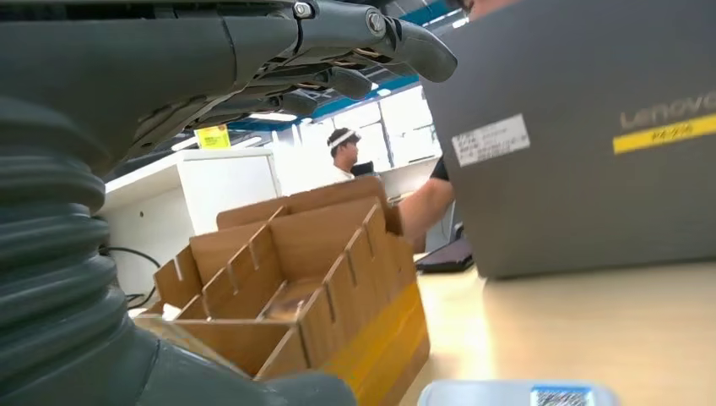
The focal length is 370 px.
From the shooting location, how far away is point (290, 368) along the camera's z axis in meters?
0.152

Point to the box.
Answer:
[296, 280]

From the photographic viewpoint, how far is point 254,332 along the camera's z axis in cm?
16.6

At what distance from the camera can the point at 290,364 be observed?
0.500 ft
